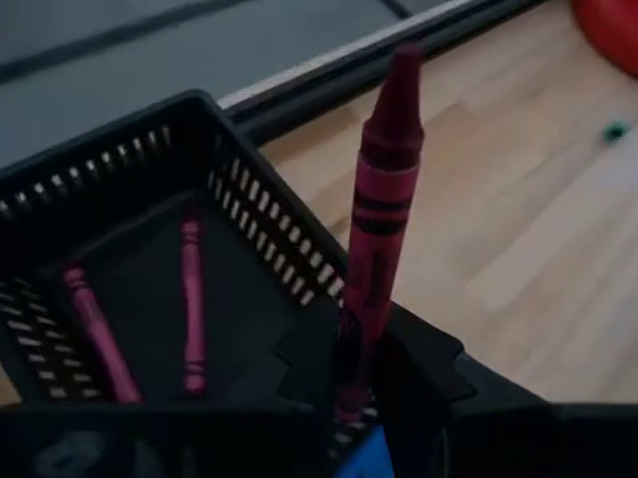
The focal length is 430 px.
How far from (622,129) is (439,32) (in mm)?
154

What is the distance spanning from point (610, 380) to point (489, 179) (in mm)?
132

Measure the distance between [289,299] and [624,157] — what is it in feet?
0.91

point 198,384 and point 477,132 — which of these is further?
point 477,132

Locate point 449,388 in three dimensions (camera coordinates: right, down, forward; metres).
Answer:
(0.019, 0.021, 0.061)

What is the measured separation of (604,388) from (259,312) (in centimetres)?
18.7

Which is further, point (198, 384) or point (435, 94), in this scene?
point (435, 94)

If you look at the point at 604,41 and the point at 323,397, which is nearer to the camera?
the point at 323,397

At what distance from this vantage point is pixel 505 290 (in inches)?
9.47

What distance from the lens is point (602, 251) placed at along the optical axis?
0.882 feet

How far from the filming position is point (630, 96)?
35.0 cm

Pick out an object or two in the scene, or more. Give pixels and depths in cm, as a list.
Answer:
- magenta wax crayon [376, 218]: 7.1 cm
- black slotted plastic basket [52, 233]: 18.2 cm

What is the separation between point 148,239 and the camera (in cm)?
20.8

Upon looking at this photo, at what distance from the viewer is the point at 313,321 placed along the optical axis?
0.09 metres

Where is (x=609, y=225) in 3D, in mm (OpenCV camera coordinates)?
(191, -9, 280)

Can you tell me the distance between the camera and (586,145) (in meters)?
0.31

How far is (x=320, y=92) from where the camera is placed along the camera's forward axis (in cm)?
25.3

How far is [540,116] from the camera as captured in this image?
31.4cm
